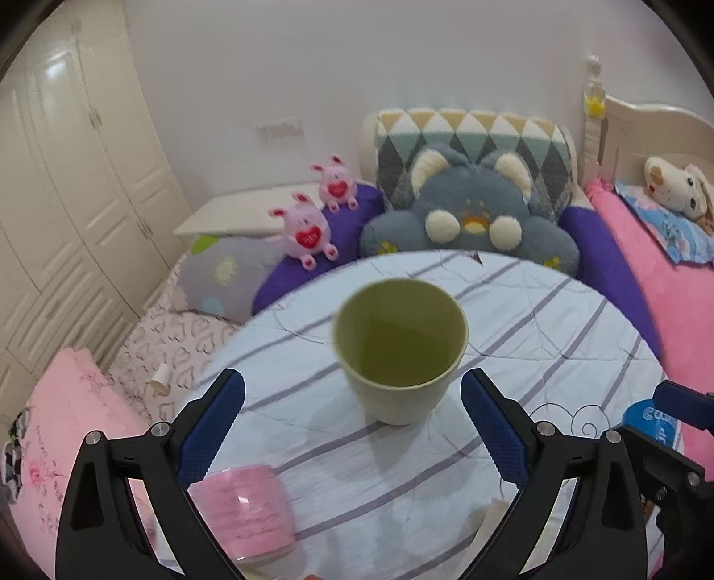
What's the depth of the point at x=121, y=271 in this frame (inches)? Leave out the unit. 48.9
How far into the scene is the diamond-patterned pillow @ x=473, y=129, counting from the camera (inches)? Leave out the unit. 27.6
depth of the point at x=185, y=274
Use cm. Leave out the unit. 103.3
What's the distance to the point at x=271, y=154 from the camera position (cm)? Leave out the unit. 119.2
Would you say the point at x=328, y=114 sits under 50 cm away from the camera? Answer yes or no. no
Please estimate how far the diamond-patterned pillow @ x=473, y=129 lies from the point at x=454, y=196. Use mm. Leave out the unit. 277
